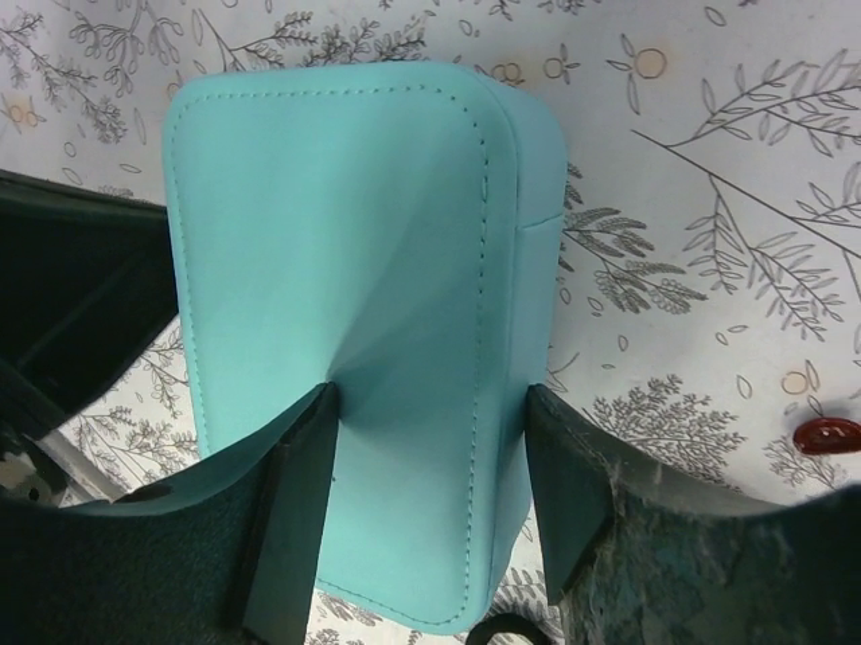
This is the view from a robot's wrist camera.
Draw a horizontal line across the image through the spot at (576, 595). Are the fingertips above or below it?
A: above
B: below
A
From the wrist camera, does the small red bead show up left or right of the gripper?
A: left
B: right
B
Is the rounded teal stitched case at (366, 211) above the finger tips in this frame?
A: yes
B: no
A
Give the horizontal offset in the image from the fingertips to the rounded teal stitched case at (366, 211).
left: 0.6 in
